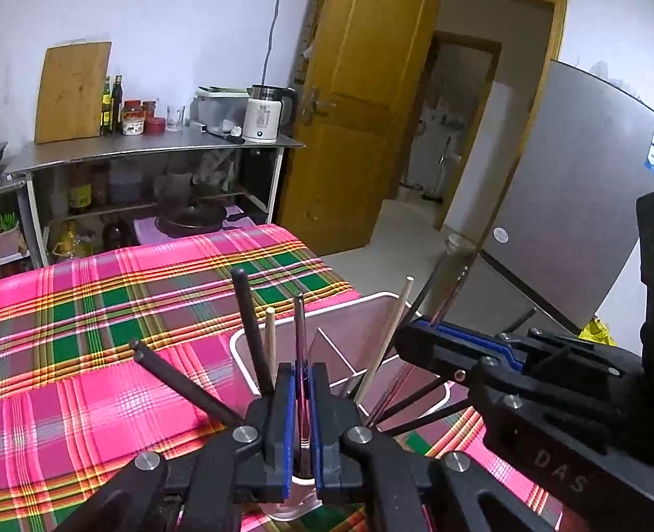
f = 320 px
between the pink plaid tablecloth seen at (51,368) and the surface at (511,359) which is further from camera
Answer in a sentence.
It's the pink plaid tablecloth seen at (51,368).
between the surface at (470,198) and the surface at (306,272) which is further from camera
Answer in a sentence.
It's the surface at (470,198).
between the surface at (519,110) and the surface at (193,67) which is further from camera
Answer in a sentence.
It's the surface at (519,110).
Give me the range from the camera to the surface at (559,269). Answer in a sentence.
The depth is 82.9cm.
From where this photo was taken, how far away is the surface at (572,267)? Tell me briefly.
Depth: 78.9cm.
